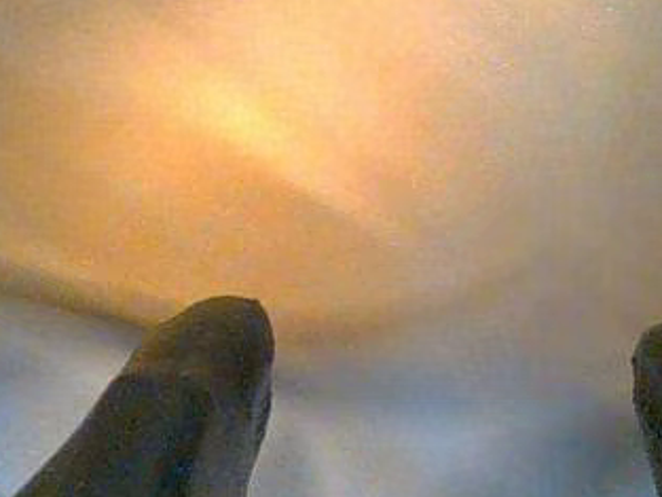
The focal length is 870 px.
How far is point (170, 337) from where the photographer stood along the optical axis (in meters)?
0.088

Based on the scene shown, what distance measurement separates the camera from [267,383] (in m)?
0.102

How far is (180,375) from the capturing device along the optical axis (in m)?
0.078

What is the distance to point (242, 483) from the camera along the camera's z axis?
8.7 centimetres
